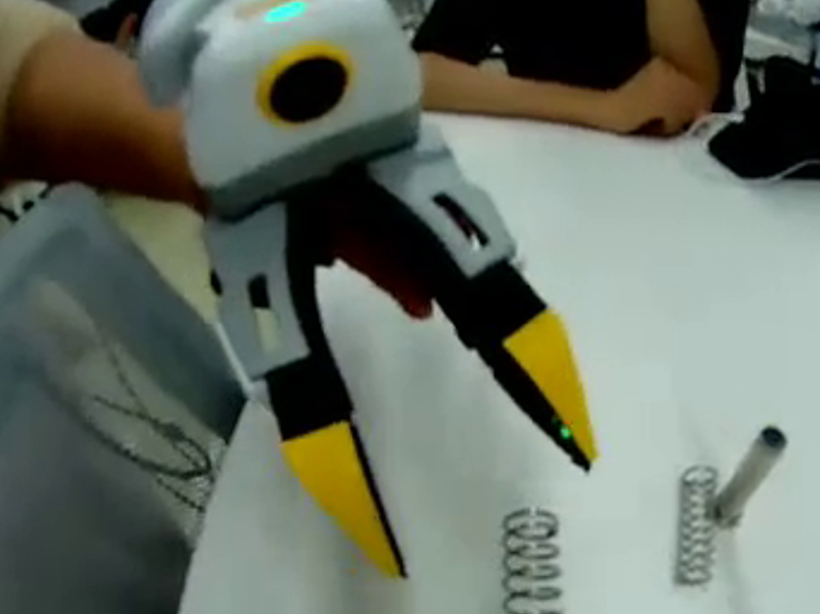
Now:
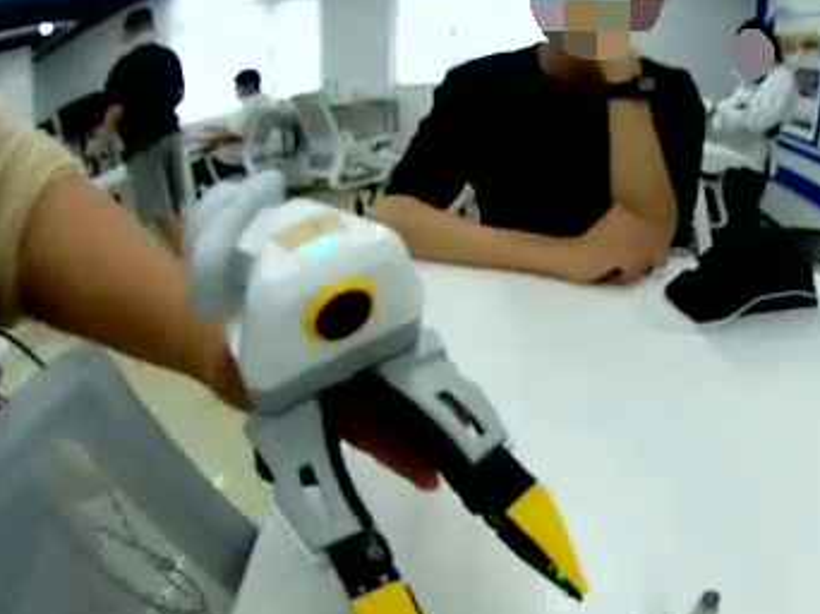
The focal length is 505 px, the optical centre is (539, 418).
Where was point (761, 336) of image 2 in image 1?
[807, 203]
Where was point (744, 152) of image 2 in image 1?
[788, 42]
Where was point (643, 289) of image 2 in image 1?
[683, 141]
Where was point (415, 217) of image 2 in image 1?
[438, 70]
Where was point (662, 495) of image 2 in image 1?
[705, 337]
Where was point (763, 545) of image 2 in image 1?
[814, 401]
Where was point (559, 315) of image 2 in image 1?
[593, 162]
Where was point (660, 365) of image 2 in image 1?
[702, 213]
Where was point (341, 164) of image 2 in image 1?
hidden
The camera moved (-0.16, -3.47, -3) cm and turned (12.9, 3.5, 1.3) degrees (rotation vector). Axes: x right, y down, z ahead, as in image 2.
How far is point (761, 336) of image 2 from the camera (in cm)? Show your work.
Match in image 1: (807, 203)
Lens distortion: too large to triangulate
Depth by eye ≈ 50.6 cm
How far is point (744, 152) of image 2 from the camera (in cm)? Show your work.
Match in image 1: (788, 42)
Lens distortion: too large to triangulate
Depth by eye ≈ 196.2 cm
